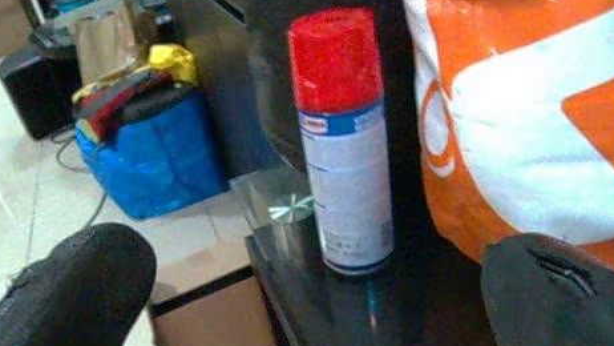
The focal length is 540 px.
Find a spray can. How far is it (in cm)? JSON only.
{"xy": [336, 68], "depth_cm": 33.7}
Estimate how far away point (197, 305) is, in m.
0.849
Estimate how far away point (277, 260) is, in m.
0.470
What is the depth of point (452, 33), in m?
0.283
